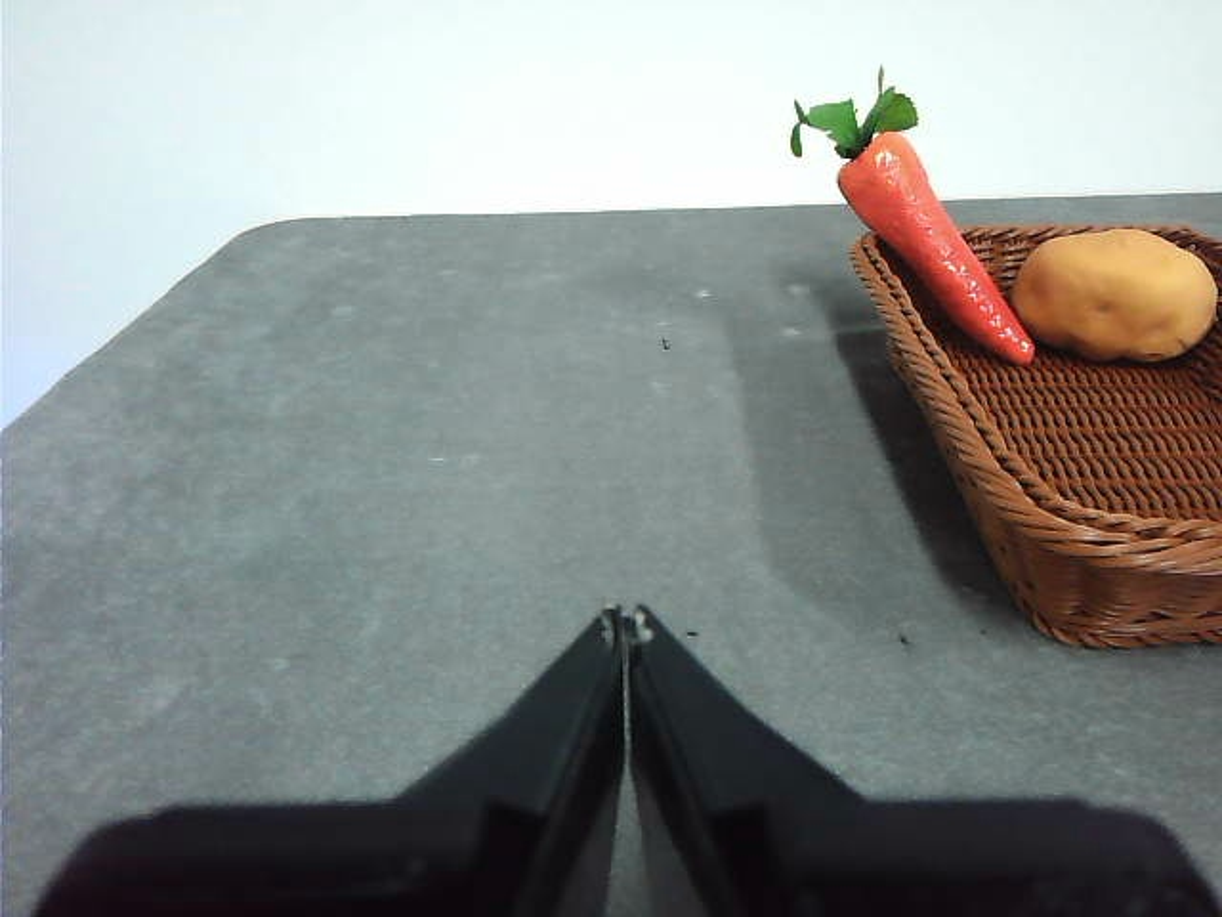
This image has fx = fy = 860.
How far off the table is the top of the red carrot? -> Approximately 4.8 inches
